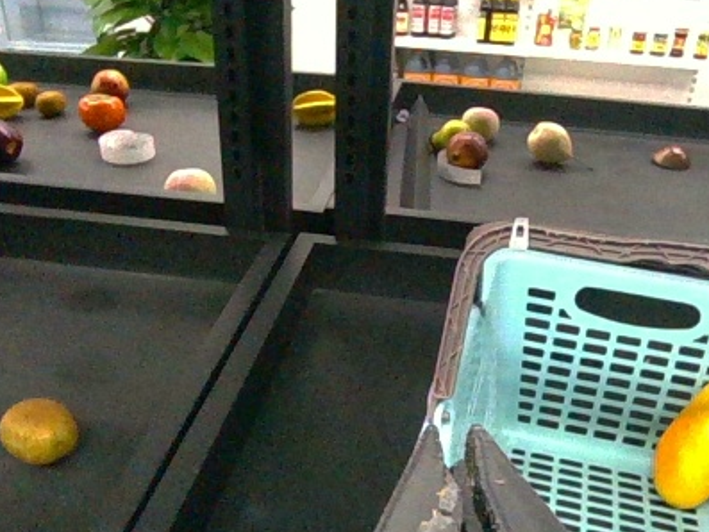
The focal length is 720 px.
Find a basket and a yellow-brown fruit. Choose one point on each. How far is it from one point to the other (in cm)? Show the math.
Basket: at (536, 288), depth ≈ 64.1 cm
Yellow-brown fruit: at (38, 429), depth ≈ 64.4 cm
Difference across the image ≈ 46.9 cm
Depth difference = 64.4 − 64.1 = 0.3 cm
Straight-line distance = √(difference across the image² + depth difference²) = √(46.9² + 0.3²) = 46.9 cm
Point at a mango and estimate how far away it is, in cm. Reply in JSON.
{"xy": [704, 440], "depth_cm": 59.8}
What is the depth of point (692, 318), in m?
0.620
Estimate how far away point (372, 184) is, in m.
0.914
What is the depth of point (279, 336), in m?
0.792
